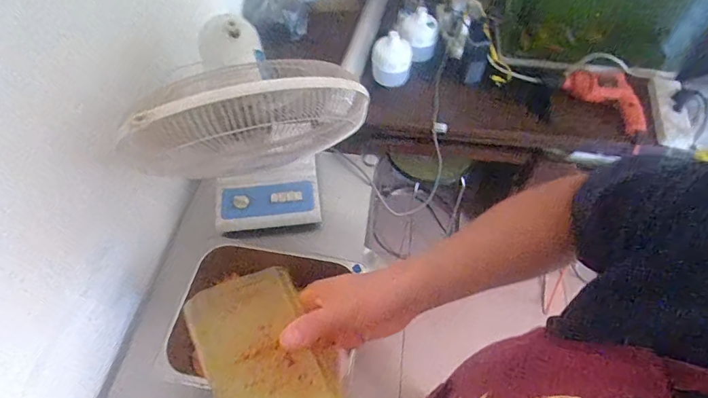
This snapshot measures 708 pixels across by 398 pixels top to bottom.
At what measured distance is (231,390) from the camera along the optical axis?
31.7 cm

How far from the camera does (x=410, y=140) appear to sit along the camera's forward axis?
118.0 centimetres

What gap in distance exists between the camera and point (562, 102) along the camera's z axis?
111.2cm

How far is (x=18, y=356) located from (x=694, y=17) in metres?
1.898

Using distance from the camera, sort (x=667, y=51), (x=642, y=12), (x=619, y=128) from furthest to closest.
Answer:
(x=667, y=51)
(x=642, y=12)
(x=619, y=128)

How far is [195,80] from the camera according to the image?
699 mm

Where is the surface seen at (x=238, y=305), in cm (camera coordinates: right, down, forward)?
(-9.5, 8.8, 34.8)

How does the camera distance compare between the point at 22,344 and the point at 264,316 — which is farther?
the point at 22,344

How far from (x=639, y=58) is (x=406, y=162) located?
88.5 cm

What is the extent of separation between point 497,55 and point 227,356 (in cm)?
112.9

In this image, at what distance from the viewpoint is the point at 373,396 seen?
138.0 centimetres

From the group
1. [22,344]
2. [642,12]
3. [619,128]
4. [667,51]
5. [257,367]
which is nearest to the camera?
[257,367]

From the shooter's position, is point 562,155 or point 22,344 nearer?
point 22,344

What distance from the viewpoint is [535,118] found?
1152 millimetres

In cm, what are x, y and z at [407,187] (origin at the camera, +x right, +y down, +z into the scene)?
(24.1, -5.4, 190.9)

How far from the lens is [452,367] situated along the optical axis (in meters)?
1.352

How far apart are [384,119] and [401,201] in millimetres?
842

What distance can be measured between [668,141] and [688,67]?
1.894 feet

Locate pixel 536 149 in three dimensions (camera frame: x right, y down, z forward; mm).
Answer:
(493, -133, 1141)

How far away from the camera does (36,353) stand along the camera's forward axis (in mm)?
790

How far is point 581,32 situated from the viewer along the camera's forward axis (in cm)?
134.0

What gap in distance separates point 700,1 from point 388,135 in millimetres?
989

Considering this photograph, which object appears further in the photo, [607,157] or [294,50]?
[294,50]
